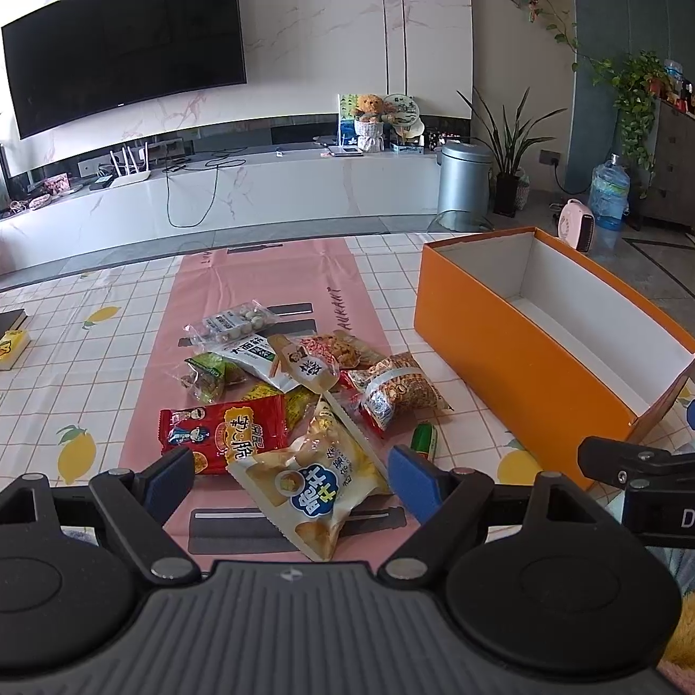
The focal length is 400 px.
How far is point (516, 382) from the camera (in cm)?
33.0
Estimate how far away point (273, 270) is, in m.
0.63
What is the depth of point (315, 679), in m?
0.04
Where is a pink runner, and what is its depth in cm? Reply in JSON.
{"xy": [317, 276], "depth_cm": 60.2}
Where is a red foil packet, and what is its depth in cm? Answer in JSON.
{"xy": [222, 433], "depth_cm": 35.2}
